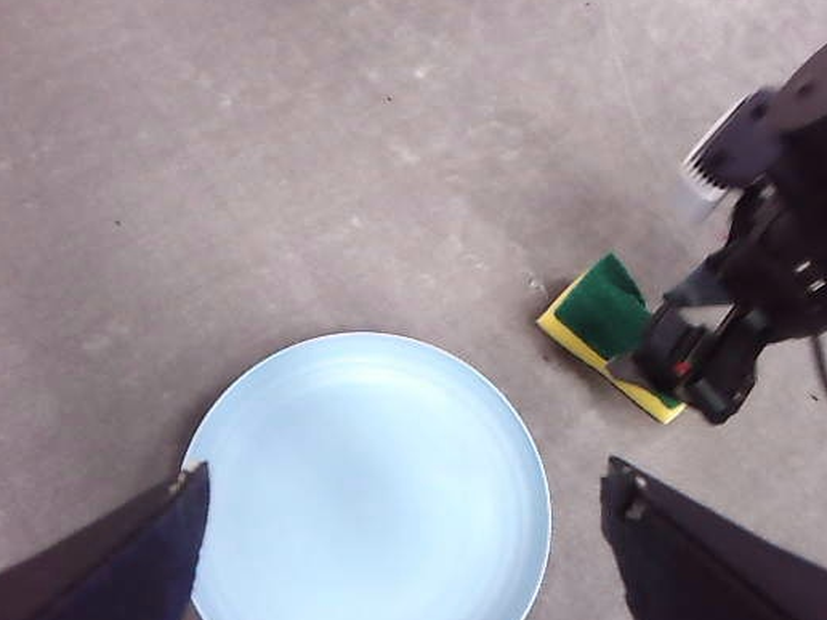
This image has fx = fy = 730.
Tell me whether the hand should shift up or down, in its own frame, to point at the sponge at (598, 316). down
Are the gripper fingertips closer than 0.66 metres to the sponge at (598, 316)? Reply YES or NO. YES
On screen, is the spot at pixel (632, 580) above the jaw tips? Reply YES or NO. NO
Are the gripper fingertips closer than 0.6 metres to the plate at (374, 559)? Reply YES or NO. YES
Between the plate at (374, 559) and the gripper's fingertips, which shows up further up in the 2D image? the gripper's fingertips
